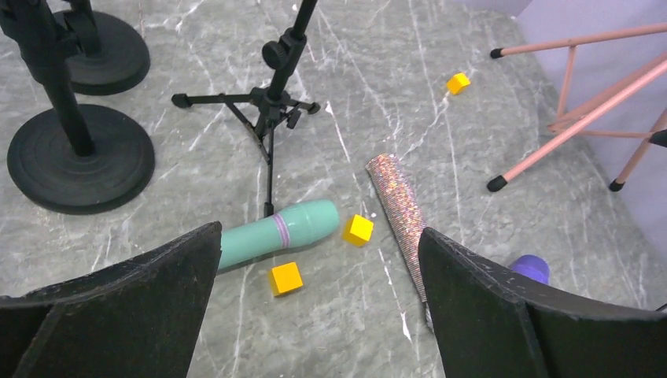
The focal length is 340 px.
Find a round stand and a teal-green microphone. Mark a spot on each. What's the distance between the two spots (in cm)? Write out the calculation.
Round stand: pixel (109, 72), depth ≈ 36.0 cm
Teal-green microphone: pixel (307, 220), depth ≈ 34.6 cm
Offset in the image plane ≈ 26.4 cm
Depth offset = 36.0 - 34.6 = 1.4 cm
Total distance = √(offset in the image plane² + depth offset²) = √(26.4² + 1.4²) = 26.4 cm
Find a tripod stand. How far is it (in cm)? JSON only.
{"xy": [271, 100], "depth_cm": 33.4}
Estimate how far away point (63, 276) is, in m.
0.28
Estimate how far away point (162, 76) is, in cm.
39.9
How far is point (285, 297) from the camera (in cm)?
34.9
